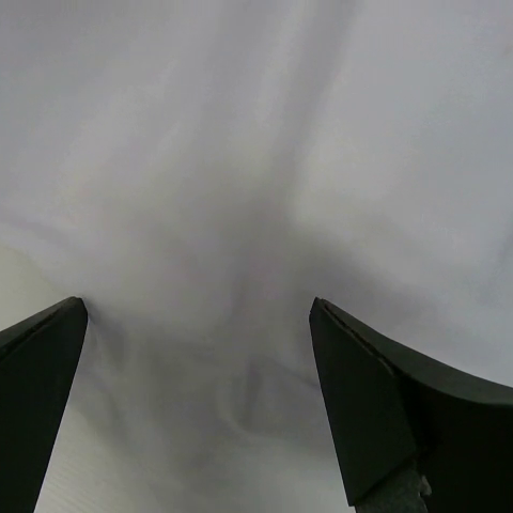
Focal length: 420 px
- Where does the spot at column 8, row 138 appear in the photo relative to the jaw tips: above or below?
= above
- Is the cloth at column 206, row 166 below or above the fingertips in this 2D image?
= above
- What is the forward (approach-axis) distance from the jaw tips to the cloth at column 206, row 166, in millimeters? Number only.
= 57
